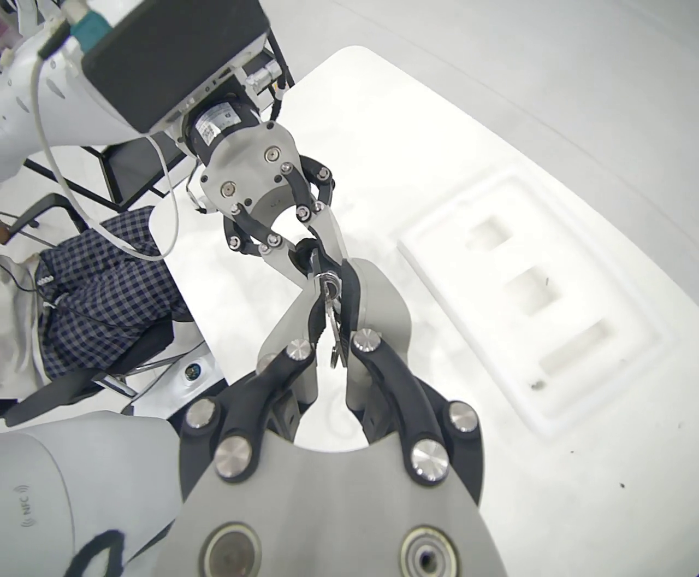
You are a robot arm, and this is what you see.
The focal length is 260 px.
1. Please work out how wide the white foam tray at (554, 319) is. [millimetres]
322
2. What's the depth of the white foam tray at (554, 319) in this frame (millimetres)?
319
